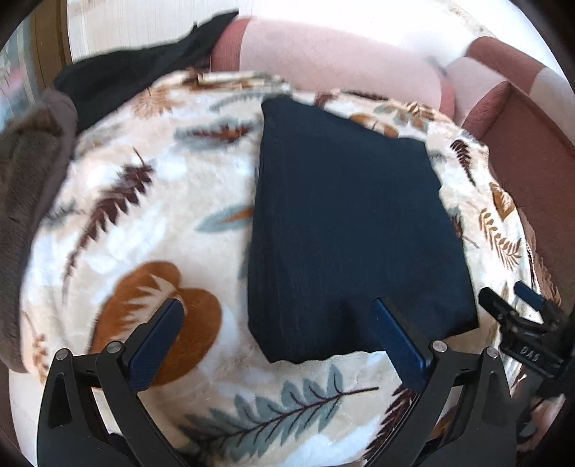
What's the distance to the black cloth seen at (137,72) from the camera position? No need to be exact. ~0.39 meters
What's the distance between the dark navy pinstriped folded garment seen at (352,230) and the black cloth seen at (137,72)? No need to be exact. ~0.68 meters
How far is the dark navy pinstriped folded garment seen at (352,230) from where the picture was taken? No need to be exact. ~0.17 meters
Can you tell how far pixel (238,124) is from the camera? No need to be exact. ~0.34 meters
Would pixel (202,364) be farther from the viewpoint than pixel (349,190)? no
What's the distance to pixel (450,252) from the camera position? No need to be exact. ~0.16 meters
